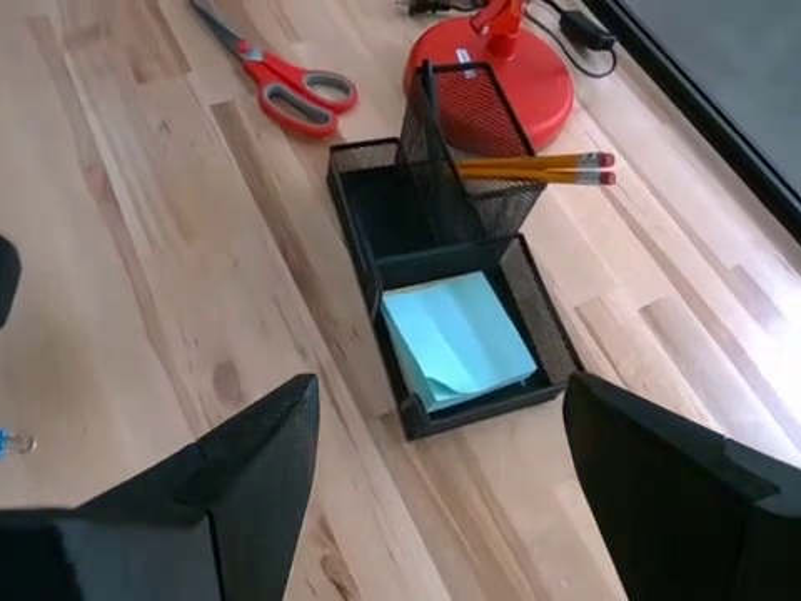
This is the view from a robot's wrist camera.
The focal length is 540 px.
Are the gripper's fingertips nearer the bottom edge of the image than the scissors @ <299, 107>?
Yes.

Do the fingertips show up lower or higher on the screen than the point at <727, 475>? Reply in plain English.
In the photo, the fingertips appear higher than the point at <727, 475>.

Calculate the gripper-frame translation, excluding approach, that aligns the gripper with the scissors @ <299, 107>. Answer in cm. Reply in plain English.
You'd go 9.0 cm left and 4.8 cm up.

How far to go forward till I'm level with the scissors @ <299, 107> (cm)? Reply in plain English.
Around 36.8 cm to go.

